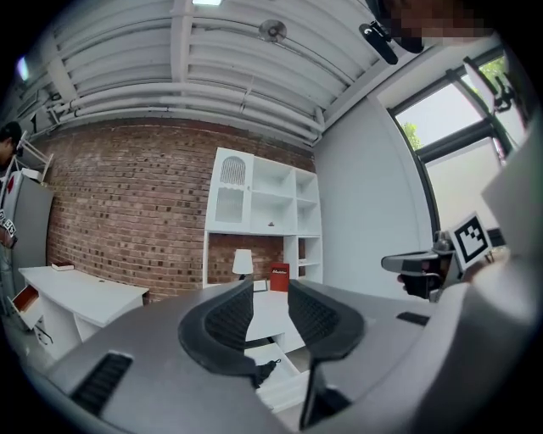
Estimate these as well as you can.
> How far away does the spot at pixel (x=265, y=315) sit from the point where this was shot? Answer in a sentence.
The spot at pixel (x=265, y=315) sits 65 centimetres from the camera.
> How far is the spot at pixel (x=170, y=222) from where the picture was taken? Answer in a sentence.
Seen from the camera, the spot at pixel (x=170, y=222) lies at a depth of 96 centimetres.
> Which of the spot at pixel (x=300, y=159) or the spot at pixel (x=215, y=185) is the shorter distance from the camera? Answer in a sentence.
Of the spot at pixel (x=300, y=159) and the spot at pixel (x=215, y=185), nearest the camera position is the spot at pixel (x=215, y=185).
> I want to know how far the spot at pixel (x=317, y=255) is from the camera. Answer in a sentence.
The spot at pixel (x=317, y=255) has a depth from the camera of 117 centimetres.
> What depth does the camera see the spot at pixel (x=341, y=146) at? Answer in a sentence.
The image puts the spot at pixel (x=341, y=146) at a depth of 141 centimetres.
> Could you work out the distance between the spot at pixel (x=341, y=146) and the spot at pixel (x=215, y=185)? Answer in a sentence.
The estimated distance from the spot at pixel (x=215, y=185) to the spot at pixel (x=341, y=146) is 157 centimetres.
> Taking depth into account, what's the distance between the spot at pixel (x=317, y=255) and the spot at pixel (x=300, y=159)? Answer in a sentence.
Measured point to point, the spot at pixel (x=317, y=255) and the spot at pixel (x=300, y=159) are 133 centimetres apart.
